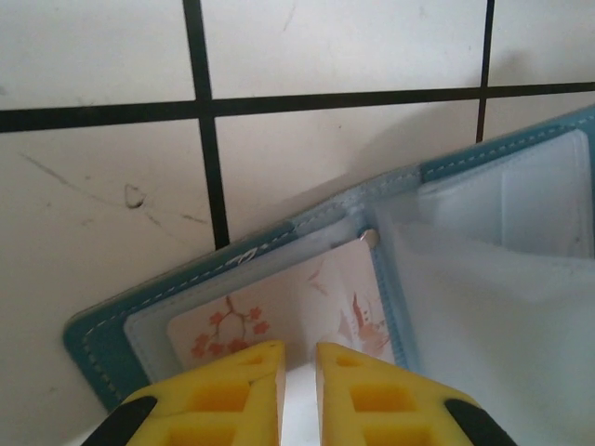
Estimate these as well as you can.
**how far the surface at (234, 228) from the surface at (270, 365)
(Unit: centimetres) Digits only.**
3.5

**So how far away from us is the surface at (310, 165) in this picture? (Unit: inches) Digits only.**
3.9

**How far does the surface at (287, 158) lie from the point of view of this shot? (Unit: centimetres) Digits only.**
9.6

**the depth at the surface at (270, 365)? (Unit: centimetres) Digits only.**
7.6

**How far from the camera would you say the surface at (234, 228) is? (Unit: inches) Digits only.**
3.7

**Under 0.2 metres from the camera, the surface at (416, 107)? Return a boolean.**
true

